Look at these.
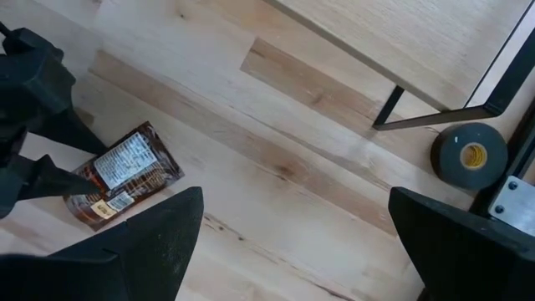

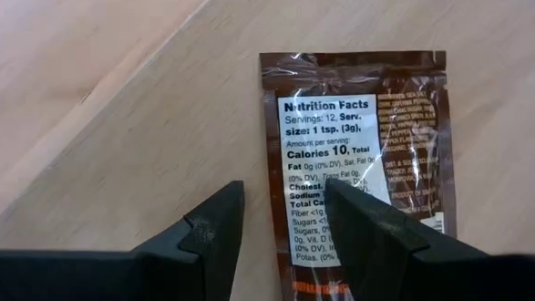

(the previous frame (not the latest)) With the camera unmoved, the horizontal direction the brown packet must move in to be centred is right.
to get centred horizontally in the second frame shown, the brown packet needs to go left.
